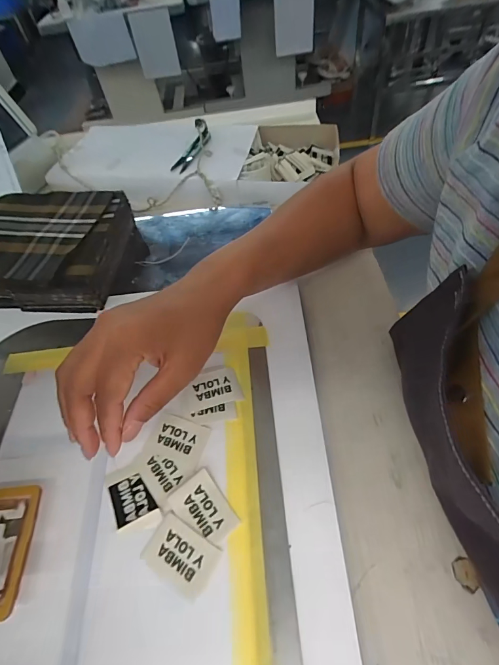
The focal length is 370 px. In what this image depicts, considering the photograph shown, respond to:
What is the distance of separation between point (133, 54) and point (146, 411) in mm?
2314

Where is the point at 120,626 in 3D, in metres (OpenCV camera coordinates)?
(-0.083, 0.188, 0.238)

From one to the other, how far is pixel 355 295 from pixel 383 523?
0.718 ft

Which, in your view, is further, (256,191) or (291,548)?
(256,191)

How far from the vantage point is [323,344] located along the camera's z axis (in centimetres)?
37.2

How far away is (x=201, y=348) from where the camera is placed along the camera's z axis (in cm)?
26.3

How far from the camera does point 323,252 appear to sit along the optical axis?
374mm

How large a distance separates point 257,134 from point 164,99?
2.313 metres

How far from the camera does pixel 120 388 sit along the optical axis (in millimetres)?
236

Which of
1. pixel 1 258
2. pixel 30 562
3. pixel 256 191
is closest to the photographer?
pixel 30 562

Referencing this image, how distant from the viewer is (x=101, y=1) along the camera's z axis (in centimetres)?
177.6

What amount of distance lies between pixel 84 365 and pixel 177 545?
0.467 feet

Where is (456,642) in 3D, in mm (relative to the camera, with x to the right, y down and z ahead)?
(131, 196, 233)

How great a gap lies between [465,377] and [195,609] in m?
0.223

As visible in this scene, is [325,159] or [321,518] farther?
[325,159]

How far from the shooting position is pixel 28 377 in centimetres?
36.2

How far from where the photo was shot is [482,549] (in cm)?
19.8

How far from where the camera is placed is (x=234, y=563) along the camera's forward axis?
0.252 m

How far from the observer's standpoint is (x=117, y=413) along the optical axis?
24.2 cm

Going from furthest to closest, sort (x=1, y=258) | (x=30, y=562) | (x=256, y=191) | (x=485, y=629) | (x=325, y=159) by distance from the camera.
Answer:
(x=325, y=159)
(x=256, y=191)
(x=1, y=258)
(x=30, y=562)
(x=485, y=629)

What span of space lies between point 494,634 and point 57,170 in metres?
0.702

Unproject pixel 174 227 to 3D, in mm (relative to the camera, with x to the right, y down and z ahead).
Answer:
(-99, -139, 481)

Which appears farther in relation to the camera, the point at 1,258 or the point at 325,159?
the point at 325,159
